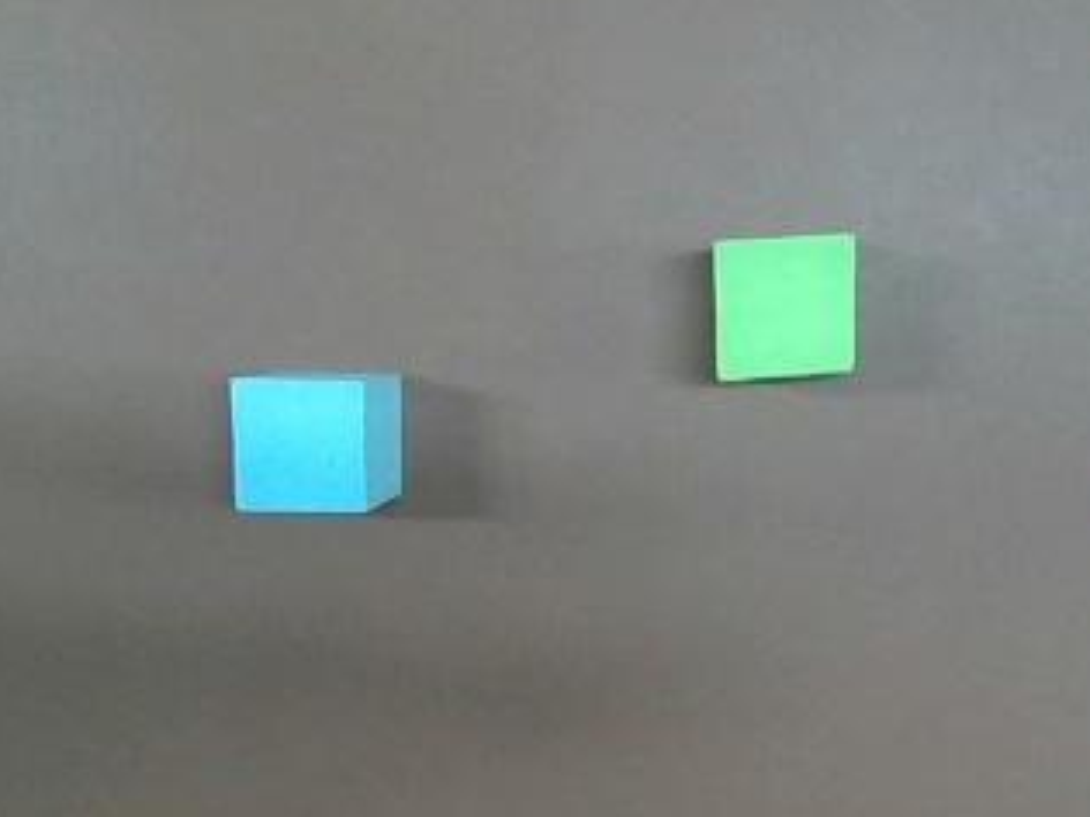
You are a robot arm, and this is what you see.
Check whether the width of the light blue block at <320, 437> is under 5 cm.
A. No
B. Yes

A

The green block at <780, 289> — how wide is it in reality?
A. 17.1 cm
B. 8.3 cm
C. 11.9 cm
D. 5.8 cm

D

